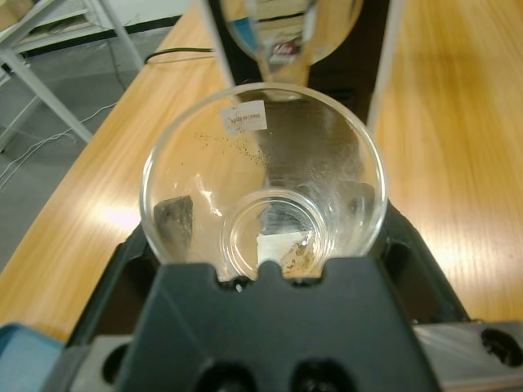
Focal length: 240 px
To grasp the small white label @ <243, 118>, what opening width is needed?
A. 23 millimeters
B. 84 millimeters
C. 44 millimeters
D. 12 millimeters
D. 12 millimeters
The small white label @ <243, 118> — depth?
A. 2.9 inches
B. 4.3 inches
B. 4.3 inches
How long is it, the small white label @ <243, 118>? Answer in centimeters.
1.9 centimeters
